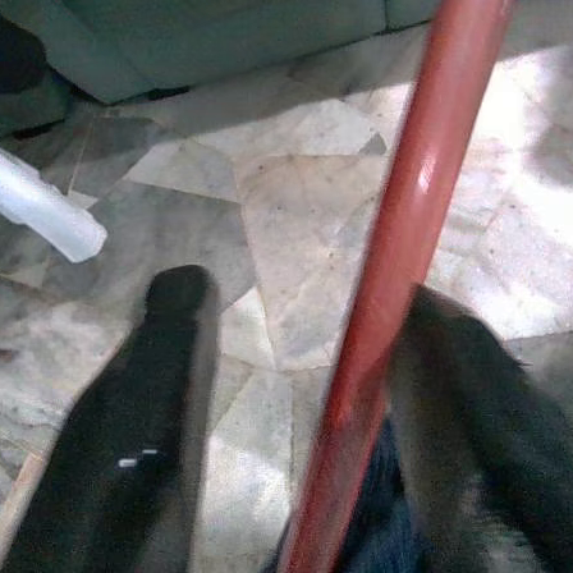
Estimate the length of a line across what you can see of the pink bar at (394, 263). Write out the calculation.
True span ≈ 1.1 cm
Endpoints: (366, 254), (426, 273)
Span in pixels = √((426 − 366)² + (273 − 254)²) = 63 px
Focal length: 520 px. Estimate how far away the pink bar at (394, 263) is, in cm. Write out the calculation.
Distance from the camera = focal length × true span ÷ span in pixels = 520 × 1.1 ÷ 63 = 9.1 cm
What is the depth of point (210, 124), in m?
1.149
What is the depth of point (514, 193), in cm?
88.5
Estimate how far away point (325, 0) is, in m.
0.930
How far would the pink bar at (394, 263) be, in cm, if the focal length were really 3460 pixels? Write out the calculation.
Distance from the camera = focal length × true span ÷ span in pixels = 3460 × 1.1 ÷ 63 = 60.4 cm
